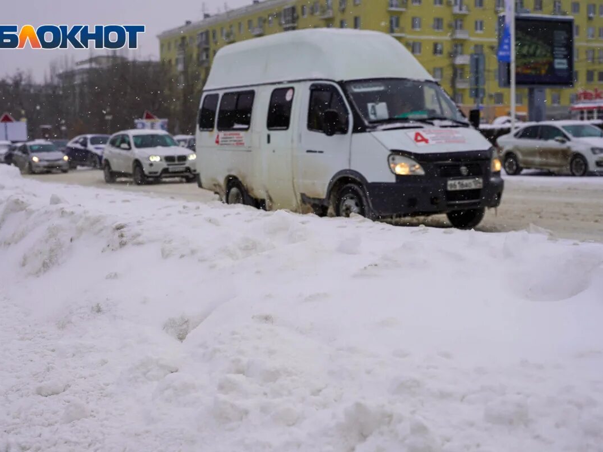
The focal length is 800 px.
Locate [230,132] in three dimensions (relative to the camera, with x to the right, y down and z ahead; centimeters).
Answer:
(-110, -145, 1239)

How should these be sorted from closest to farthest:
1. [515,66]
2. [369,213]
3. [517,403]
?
[517,403], [369,213], [515,66]

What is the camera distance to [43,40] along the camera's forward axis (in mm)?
24441

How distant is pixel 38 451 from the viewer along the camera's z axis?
12.8 ft

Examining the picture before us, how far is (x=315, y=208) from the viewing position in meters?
10.8

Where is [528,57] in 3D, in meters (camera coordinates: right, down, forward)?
(9.11, -6.74, 32.03)

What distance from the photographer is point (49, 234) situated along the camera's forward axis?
8.61m

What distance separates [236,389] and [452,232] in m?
2.92

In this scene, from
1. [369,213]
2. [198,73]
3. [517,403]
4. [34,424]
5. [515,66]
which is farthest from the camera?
[198,73]

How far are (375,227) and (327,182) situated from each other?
3445 millimetres

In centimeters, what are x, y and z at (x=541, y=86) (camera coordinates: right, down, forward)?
(979, -569, 3262)

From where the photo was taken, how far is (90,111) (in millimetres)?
77400

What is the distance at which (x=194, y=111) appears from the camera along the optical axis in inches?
2942

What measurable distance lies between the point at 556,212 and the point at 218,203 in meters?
5.54

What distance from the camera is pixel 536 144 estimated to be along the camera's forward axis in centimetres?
2292

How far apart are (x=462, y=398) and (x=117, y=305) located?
10.5 feet

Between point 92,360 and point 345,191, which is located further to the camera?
point 345,191

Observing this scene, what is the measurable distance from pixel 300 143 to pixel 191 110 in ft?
215

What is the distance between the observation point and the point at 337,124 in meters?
10.2

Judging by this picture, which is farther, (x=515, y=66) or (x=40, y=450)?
(x=515, y=66)

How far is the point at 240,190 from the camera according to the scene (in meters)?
12.4

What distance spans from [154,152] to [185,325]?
1902 cm

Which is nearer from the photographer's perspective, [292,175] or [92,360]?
[92,360]
